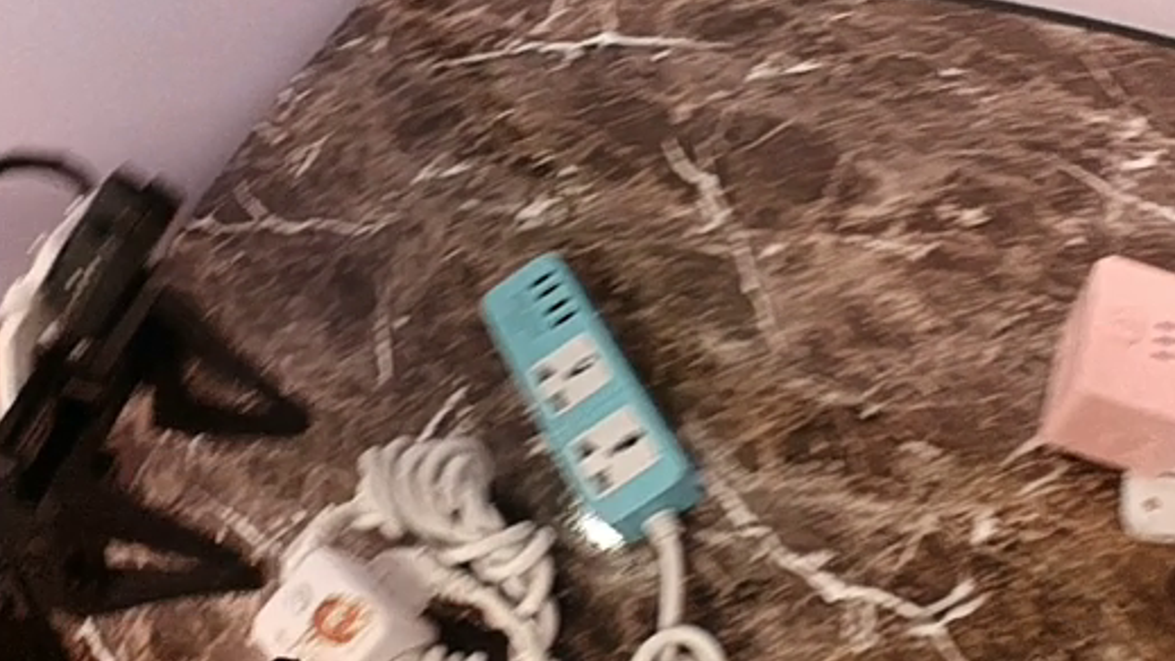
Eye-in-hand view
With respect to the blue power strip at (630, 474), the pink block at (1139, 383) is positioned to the right in the frame.
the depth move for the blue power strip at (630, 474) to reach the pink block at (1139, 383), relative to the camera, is closer
